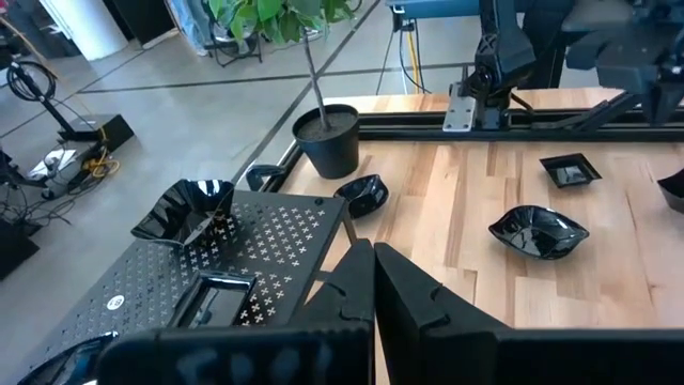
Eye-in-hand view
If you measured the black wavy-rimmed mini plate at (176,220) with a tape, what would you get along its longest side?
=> 96 mm
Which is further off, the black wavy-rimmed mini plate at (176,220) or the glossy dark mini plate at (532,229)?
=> the glossy dark mini plate
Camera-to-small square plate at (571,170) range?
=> 508 mm
